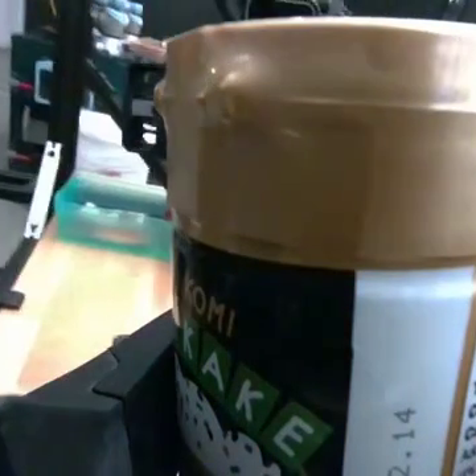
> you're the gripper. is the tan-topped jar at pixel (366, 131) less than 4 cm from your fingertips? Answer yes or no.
No
